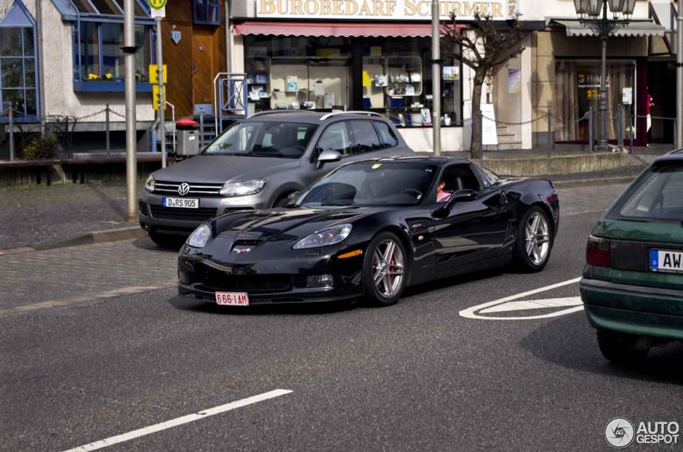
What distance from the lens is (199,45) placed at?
2645cm

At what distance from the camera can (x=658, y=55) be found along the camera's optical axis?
3266 centimetres

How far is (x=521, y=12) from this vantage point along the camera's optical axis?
29859 millimetres

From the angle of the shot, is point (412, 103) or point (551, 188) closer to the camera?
point (551, 188)

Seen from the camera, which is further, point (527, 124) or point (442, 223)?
point (527, 124)

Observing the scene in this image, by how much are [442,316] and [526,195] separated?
8.65 feet

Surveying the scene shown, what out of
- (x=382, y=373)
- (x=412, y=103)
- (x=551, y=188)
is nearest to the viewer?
(x=382, y=373)

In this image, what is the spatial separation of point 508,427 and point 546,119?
27.0 m

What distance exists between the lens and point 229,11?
26469mm

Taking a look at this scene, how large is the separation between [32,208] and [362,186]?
890cm

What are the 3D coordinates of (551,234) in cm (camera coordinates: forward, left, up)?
(981, -224, -9)

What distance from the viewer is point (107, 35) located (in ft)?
73.5

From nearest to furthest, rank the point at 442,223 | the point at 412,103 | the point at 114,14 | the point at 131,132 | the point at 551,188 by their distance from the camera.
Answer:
the point at 442,223, the point at 551,188, the point at 131,132, the point at 114,14, the point at 412,103

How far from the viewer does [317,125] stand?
1267 cm

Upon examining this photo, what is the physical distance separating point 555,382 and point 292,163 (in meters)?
7.16

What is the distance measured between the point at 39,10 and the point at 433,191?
16.2 meters

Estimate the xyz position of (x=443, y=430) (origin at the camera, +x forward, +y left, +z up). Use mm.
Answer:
(4504, -500, -1005)

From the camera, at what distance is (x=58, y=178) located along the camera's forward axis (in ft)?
66.5

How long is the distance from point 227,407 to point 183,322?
2.58 meters

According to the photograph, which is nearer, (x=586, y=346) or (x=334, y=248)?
(x=586, y=346)

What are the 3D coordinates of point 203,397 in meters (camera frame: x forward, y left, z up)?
(5.16, 0.77, -0.96)

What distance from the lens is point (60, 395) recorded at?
532 cm

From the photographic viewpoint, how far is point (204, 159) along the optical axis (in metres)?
12.6
